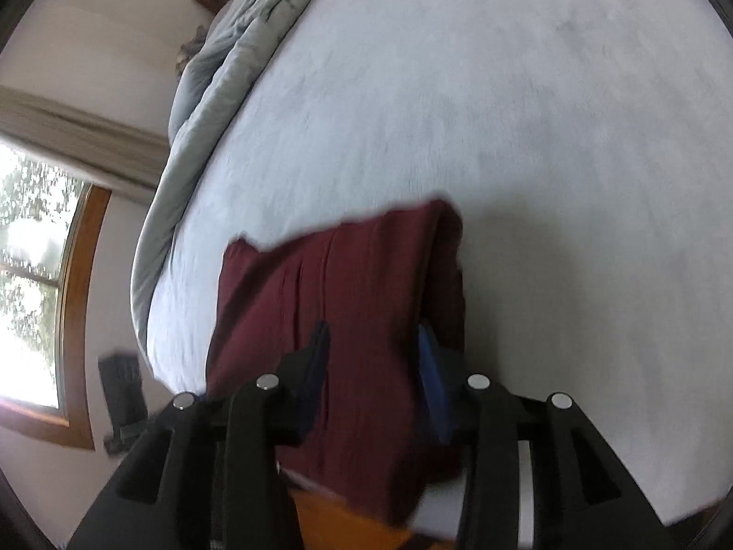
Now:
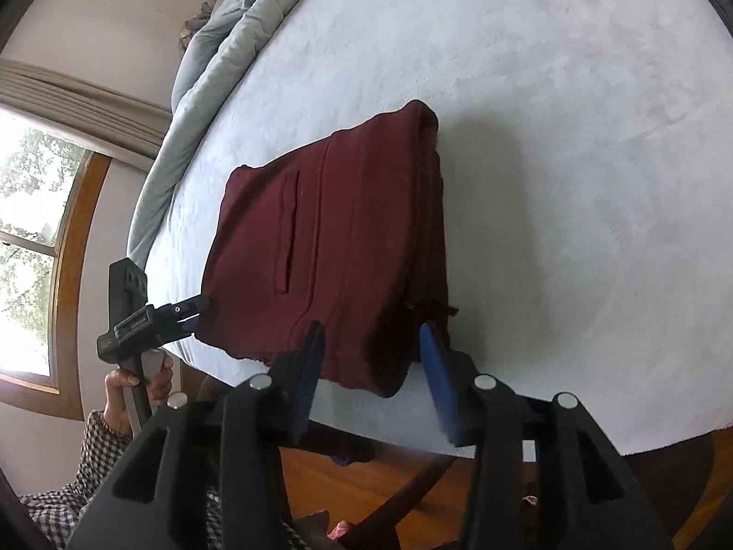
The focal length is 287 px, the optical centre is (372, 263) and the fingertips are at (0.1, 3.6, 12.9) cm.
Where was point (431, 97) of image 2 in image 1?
[449, 176]
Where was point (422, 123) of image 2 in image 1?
[442, 226]
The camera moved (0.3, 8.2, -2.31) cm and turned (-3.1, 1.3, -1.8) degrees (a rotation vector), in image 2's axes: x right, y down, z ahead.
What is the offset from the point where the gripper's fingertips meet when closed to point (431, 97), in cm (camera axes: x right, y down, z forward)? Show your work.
Same point in image 1: (449, 176)
Lens distortion: too large to triangulate
Depth ≈ 25.2 cm
Right of the camera ≈ 6.0 cm
Down from the camera ≈ -16.9 cm
Offset = (right, down, depth) - fingertips = (6.0, -16.9, 25.2) - (0.1, 3.6, 12.9) = (5.9, -20.5, 12.3) cm
Between the fingers? no
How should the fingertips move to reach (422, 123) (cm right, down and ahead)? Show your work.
Same point in image 1: (442, 226)
Lens distortion: too large to triangulate
Depth ≈ 19.0 cm
Right of the camera ≈ 3.7 cm
Down from the camera ≈ -10.2 cm
Offset = (right, down, depth) - fingertips = (3.7, -10.2, 19.0) - (0.1, 3.6, 12.9) = (3.6, -13.8, 6.1) cm
Between the fingers? no
